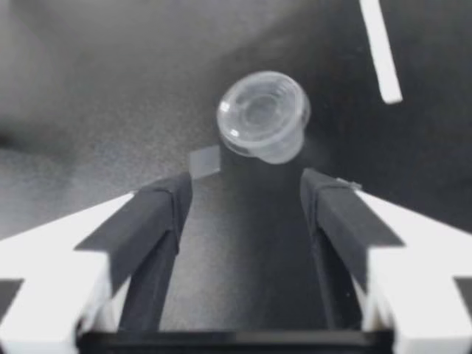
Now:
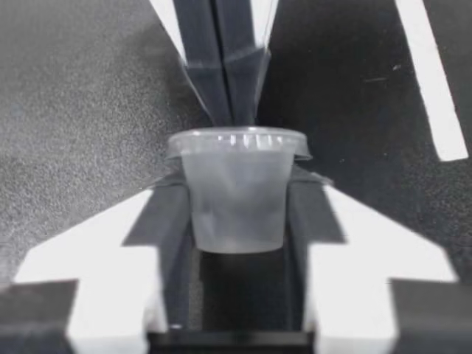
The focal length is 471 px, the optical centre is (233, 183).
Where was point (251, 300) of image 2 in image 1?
[263, 192]
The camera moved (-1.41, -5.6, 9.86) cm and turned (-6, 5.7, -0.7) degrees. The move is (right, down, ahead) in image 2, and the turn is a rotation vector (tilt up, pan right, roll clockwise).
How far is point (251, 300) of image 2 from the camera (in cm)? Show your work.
Same point in image 1: (263, 192)
Lens distortion: small
Corrected for the turn = (263, 192) rotated by (6, -5.7, 0.7) degrees = (216, 143)
Disparity in y = 143 - 300 = -157 px
Pixels from centre = 143 - 183 = -40 px
Depth = (focal length * move down - pixels from centre * move ahead) / disparity = (471 * (-5.6) - (-40) * 9.86) / (-157) = (-2637.6 - (-394.4)) / (-157) = -2243.2 / (-157) = 14.3 cm
